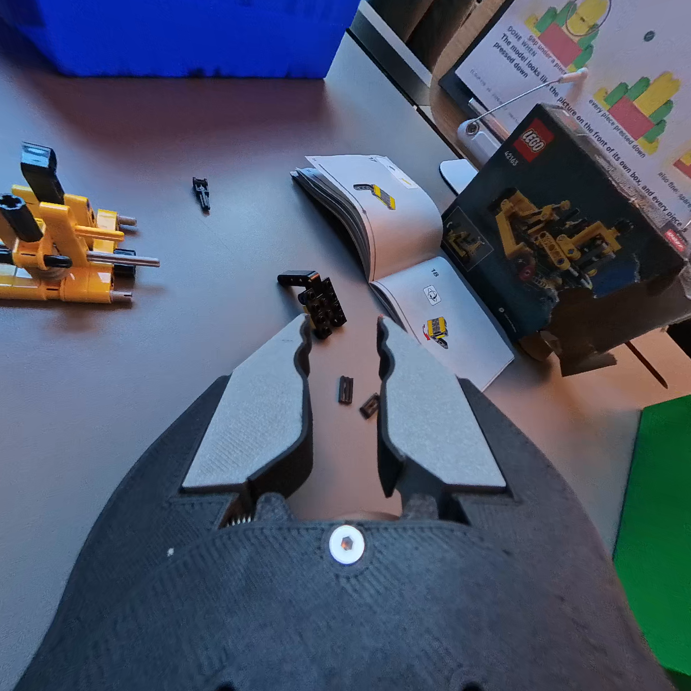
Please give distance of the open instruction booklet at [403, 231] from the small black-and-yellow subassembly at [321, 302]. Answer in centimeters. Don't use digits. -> eleven centimetres
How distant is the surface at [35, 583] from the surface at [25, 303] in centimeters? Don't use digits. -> eleven centimetres
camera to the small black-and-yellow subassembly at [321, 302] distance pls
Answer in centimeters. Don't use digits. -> eighteen centimetres
